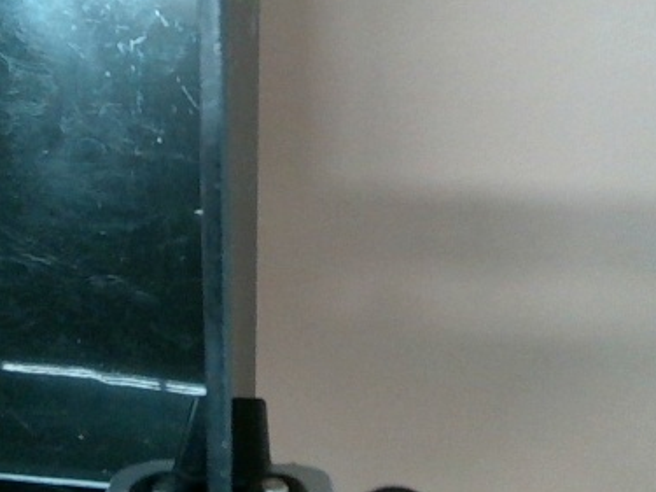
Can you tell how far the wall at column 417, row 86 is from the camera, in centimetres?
28.6 cm.
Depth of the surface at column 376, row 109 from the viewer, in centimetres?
28.8 cm.
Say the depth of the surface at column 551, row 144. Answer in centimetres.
29.2 cm.
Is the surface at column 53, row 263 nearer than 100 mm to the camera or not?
No.
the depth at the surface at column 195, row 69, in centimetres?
18.8 cm.
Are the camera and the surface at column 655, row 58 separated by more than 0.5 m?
No.
